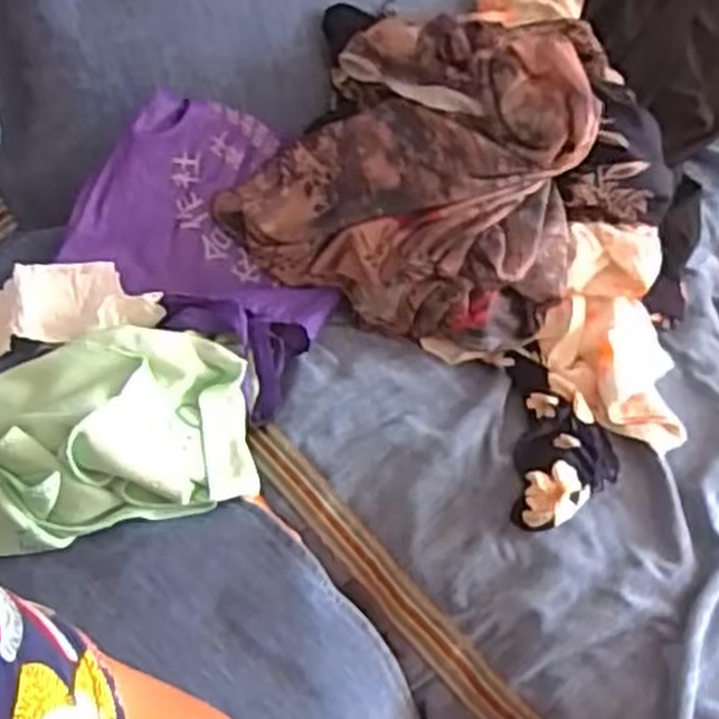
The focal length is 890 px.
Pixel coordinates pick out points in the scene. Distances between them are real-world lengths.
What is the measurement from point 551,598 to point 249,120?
0.436 meters

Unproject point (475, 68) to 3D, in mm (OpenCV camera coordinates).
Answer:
(81, -205, 697)

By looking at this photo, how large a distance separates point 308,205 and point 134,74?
17.4 centimetres

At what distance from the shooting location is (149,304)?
25.84 inches

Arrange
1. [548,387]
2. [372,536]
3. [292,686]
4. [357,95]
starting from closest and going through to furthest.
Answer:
1. [292,686]
2. [372,536]
3. [548,387]
4. [357,95]

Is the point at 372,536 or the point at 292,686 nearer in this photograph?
the point at 292,686

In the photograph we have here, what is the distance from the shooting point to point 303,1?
0.796m

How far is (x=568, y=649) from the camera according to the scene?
54.4 centimetres

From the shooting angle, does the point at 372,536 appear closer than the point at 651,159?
Yes

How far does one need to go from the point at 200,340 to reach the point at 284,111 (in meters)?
0.258

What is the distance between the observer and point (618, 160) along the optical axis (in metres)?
0.746

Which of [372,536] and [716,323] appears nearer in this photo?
[372,536]

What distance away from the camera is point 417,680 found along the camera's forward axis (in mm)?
545

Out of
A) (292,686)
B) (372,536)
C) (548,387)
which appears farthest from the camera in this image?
(548,387)

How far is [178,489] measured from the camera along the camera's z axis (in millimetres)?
547

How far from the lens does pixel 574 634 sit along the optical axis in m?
0.550

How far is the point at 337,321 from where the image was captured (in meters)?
0.724

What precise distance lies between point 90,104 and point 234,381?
0.279 metres

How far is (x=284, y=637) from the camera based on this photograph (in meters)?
0.518

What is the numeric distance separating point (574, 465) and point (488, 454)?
0.200ft

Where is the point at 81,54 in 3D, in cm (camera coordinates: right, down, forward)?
(-22.0, -23.3, 72.3)

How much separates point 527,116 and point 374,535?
31.8cm

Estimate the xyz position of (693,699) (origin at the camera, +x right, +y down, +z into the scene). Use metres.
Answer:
(0.196, 0.201, 0.517)
